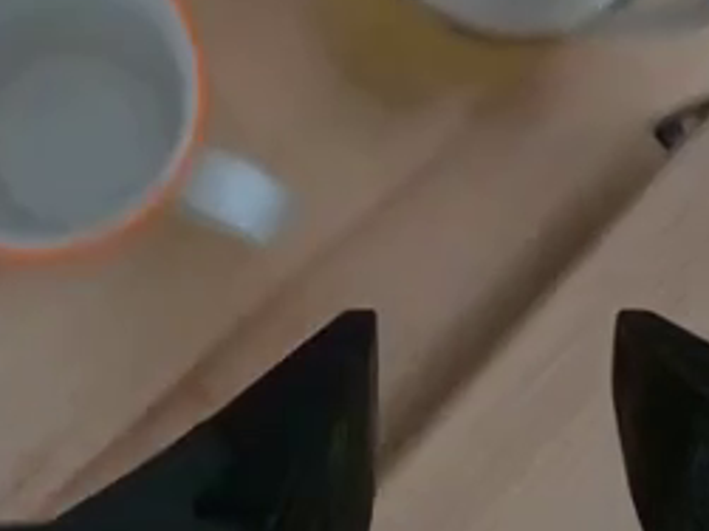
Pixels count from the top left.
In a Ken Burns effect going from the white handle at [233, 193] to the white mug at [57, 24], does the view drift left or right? Left
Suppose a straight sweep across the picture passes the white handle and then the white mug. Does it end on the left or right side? Left
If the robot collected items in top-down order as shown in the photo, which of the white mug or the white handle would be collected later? The white handle
